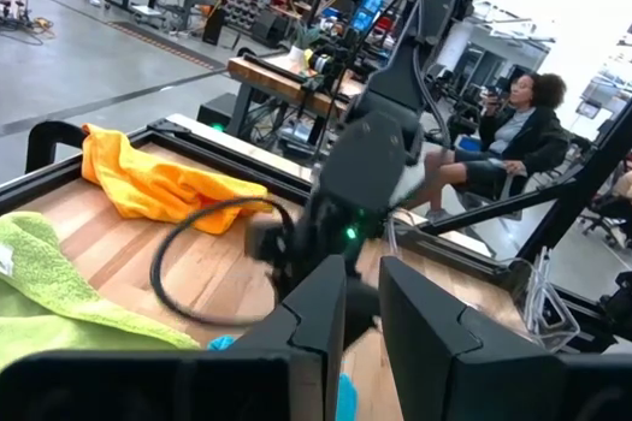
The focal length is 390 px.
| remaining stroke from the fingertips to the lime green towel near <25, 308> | 6.8in |
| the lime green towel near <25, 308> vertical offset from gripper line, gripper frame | 5.2in down |
